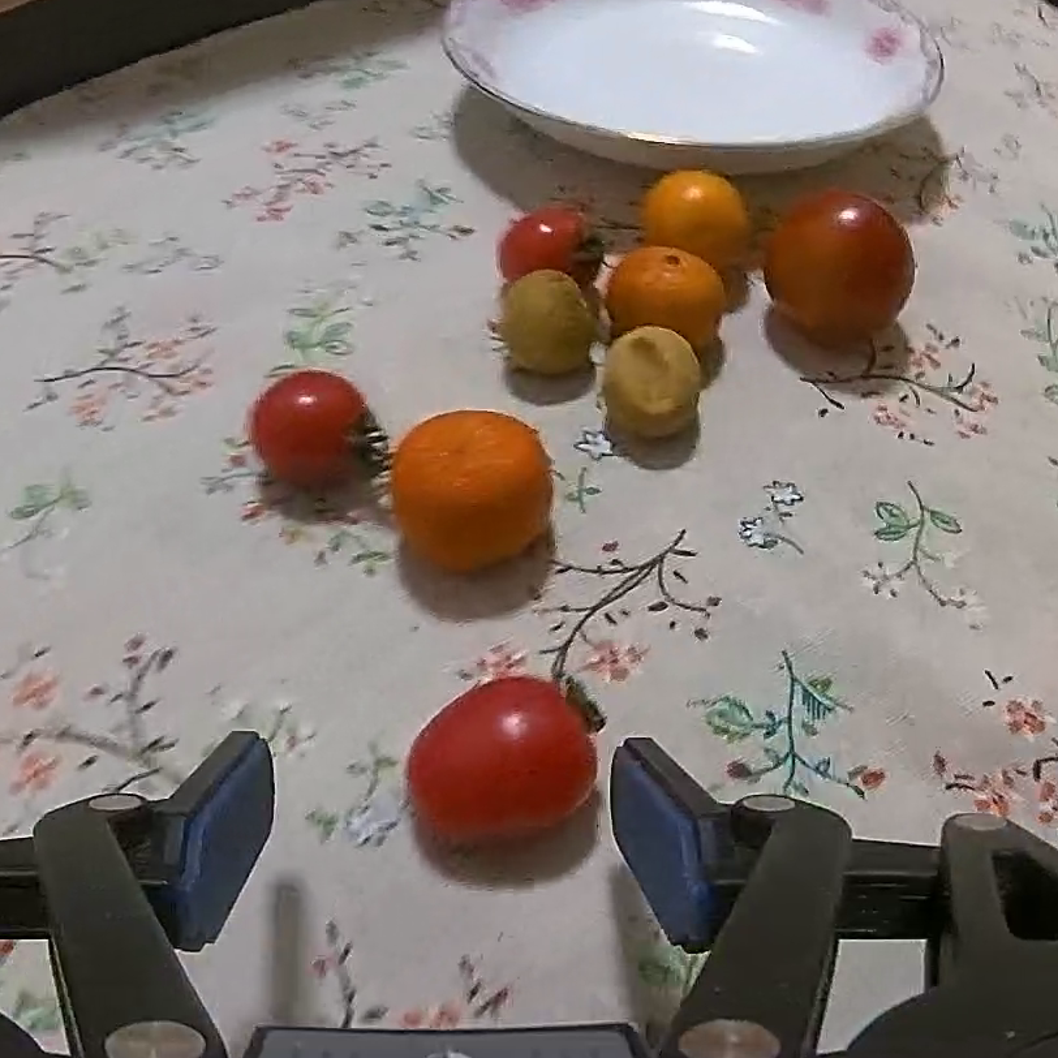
Question: Treating the picture as a map oriented with north at the top, which is further south: the red tomato at pixel [504, 760] or the cherry tomato at pixel [549, 237]?
Answer: The red tomato

Question: If someone denied that the cherry tomato at pixel [549, 237] is farther from the camera than the red tomato at pixel [504, 760], would they be right or wrong?
Answer: Wrong

Question: If the cherry tomato at pixel [549, 237] were perfectly sharp in this shot, would any blur on the red tomato at pixel [504, 760] come from it being behind the focus or in front of the focus?
Answer: In front of the focus

